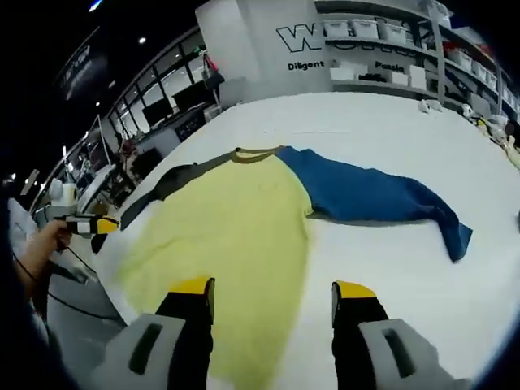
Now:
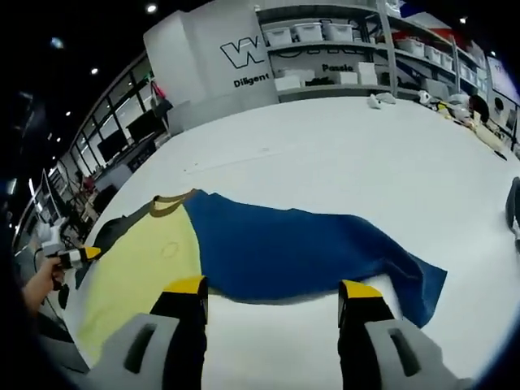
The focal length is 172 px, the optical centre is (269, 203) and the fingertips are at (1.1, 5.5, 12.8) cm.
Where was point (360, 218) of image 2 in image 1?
[418, 181]
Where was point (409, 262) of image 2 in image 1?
[451, 212]
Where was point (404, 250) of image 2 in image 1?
[445, 204]
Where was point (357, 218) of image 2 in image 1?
[417, 181]
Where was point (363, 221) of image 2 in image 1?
[421, 183]
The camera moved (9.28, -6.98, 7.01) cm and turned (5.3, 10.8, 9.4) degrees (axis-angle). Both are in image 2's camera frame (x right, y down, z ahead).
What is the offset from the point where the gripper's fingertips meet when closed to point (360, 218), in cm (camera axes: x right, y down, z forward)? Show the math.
Same point in image 1: (418, 181)
Lens distortion: too large to triangulate
Depth by eye ≈ 18.7 cm
Right of the camera ≈ 11.0 cm
Down from the camera ≈ 1.8 cm
Offset = (right, down, depth) − fingertips = (11.0, 1.8, 18.7) − (1.1, 5.5, 12.8) = (9.9, -3.7, 5.9) cm
Would the fingertips close on that exact spot? no
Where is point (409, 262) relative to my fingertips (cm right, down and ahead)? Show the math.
Same point in image 1: (451, 212)
Lens distortion: too large to triangulate
Depth by eye ≈ 12.4 cm
Right of the camera ≈ 14.2 cm
Down from the camera ≈ 6.0 cm
Offset = (right, down, depth) − fingertips = (14.2, 6.0, 12.4) − (1.1, 5.5, 12.8) = (13.1, 0.5, -0.4) cm
Would the fingertips close on that exact spot? no
